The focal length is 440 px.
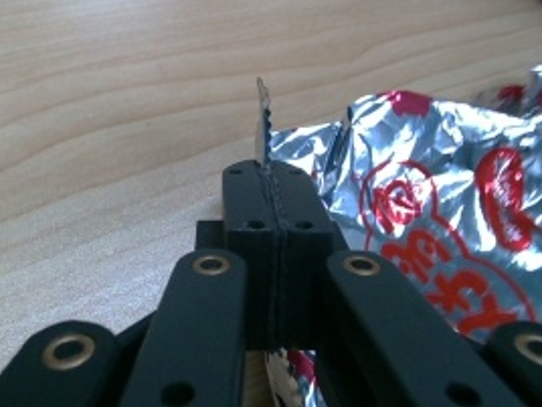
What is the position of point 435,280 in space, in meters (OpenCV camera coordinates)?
(0.041, 0.019, 0.113)

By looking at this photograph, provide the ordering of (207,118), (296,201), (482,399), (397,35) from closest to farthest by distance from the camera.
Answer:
(482,399)
(296,201)
(207,118)
(397,35)

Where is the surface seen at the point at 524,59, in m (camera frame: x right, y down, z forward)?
(0.113, -0.064, 0.206)

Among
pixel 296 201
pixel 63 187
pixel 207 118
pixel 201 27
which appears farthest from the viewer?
pixel 201 27

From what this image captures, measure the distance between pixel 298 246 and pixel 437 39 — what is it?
15.4 centimetres

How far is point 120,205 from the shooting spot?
12.1 cm

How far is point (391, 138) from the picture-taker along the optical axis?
13.0 cm

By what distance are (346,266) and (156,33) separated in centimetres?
12.2

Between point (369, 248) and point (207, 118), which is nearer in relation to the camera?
point (369, 248)

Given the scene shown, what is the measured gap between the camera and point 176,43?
15.8 centimetres

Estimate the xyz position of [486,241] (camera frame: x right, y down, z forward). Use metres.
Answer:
(0.056, 0.010, 0.119)

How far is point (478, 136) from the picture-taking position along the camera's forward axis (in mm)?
131

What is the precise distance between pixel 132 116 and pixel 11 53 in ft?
0.154

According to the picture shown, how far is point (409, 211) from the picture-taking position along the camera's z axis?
0.121m

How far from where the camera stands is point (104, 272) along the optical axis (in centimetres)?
11.0

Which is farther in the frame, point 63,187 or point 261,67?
point 261,67

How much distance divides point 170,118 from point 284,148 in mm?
38

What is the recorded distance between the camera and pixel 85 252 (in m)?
0.112

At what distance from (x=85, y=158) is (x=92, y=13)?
2.57 inches

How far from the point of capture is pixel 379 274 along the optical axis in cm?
7.5

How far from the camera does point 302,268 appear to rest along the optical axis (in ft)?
0.279

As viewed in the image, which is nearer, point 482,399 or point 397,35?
point 482,399

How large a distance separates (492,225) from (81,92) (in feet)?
0.417
